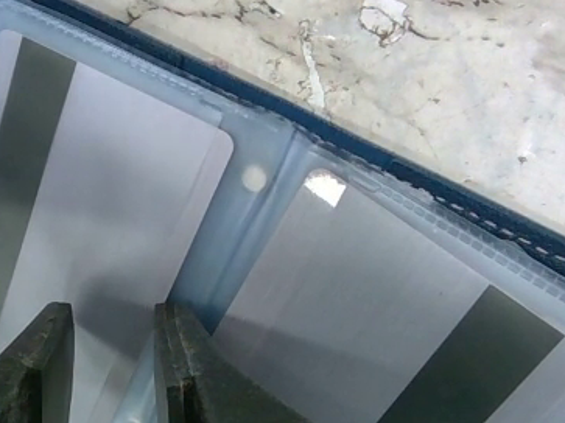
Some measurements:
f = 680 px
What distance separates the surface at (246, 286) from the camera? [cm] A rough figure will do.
~14cm
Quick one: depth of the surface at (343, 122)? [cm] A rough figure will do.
~13cm
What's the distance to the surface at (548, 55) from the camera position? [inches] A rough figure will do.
~5in
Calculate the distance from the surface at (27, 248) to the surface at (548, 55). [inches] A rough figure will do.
~4in
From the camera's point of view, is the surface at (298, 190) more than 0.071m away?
Yes
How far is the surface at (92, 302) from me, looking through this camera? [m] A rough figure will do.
~0.15m
